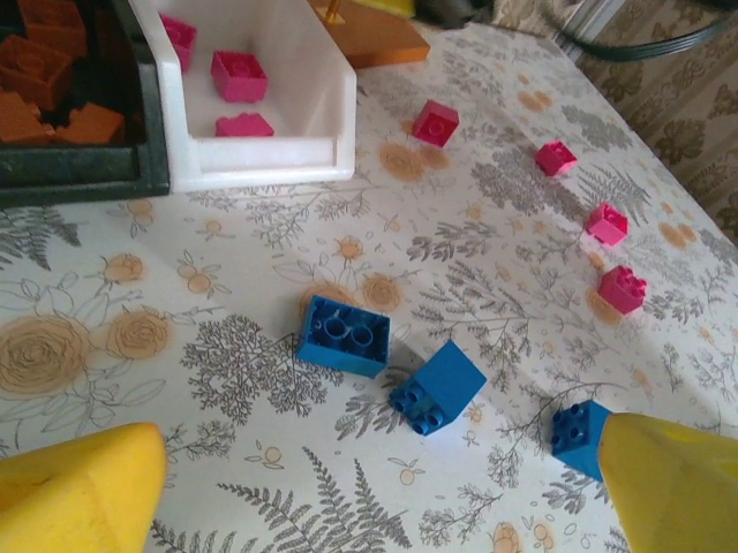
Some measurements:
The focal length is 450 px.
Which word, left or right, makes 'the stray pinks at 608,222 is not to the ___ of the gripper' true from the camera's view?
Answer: Left.
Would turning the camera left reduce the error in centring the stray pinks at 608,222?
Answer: No.
